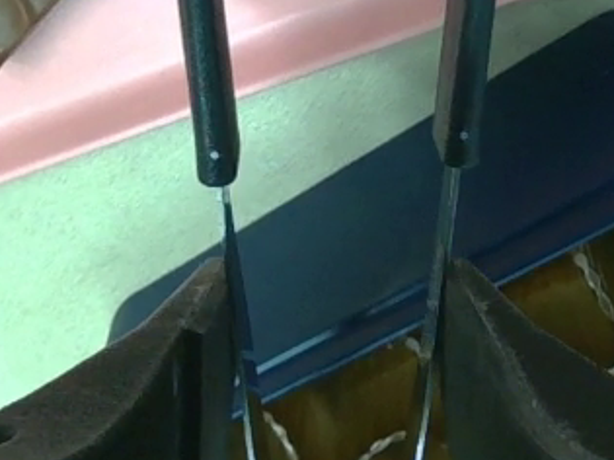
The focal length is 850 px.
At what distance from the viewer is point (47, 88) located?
19.6 cm

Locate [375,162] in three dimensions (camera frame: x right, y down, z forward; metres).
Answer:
(0.017, -0.017, 0.207)

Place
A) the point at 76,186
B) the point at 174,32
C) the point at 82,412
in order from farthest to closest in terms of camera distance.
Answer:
the point at 76,186 > the point at 174,32 > the point at 82,412

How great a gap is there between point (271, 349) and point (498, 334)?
89 mm

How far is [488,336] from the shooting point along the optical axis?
0.337 ft

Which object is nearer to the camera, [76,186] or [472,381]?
[472,381]

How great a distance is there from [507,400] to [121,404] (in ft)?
0.125

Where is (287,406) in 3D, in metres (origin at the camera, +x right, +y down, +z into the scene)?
(-0.005, 0.045, 0.221)

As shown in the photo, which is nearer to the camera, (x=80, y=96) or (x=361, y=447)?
(x=80, y=96)

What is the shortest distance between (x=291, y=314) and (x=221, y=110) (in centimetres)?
7.1

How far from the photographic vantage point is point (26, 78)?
0.639 ft

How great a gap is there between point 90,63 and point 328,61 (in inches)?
2.18

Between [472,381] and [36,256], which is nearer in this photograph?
[472,381]

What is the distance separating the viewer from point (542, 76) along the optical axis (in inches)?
7.32

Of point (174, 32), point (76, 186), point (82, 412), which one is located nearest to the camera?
point (82, 412)

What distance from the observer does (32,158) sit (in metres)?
0.196

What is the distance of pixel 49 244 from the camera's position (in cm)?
23.1

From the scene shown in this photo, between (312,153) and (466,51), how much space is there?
0.095 metres

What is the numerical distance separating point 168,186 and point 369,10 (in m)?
0.072

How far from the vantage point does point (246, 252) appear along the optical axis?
219 mm

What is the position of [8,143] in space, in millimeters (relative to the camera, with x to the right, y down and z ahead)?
(-70, -21, 201)

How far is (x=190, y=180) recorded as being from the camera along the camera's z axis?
217 mm

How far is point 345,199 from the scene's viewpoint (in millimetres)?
205
